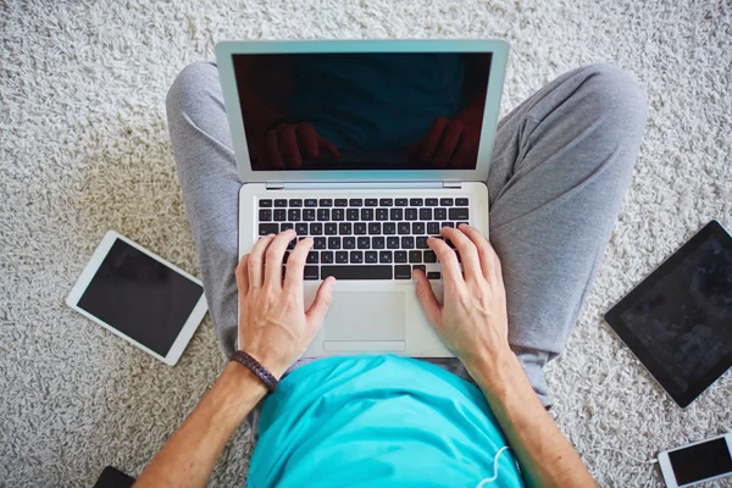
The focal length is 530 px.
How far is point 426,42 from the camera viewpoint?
1.87 ft

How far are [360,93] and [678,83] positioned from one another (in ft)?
2.62

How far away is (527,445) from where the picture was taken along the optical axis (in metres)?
0.68

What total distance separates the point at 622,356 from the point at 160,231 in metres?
0.93

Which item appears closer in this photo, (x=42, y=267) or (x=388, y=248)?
(x=388, y=248)

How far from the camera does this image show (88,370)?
1.01 m

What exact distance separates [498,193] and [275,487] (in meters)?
0.51

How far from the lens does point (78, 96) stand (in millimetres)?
1054

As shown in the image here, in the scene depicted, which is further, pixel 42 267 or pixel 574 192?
pixel 42 267

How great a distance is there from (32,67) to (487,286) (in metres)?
1.00

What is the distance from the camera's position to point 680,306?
1.01 meters

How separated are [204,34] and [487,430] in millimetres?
907

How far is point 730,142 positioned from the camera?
3.47 ft

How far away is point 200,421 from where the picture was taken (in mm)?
691

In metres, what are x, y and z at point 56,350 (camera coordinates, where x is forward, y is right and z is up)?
(1.01, -0.60, -0.21)

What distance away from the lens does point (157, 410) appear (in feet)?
3.29

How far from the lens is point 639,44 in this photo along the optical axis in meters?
1.07

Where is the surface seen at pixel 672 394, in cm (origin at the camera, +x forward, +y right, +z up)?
(101, 59, -29)

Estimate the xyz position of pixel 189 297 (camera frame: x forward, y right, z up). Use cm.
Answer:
(100, -34, -10)

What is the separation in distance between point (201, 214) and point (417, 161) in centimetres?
32

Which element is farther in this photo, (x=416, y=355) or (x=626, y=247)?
(x=626, y=247)
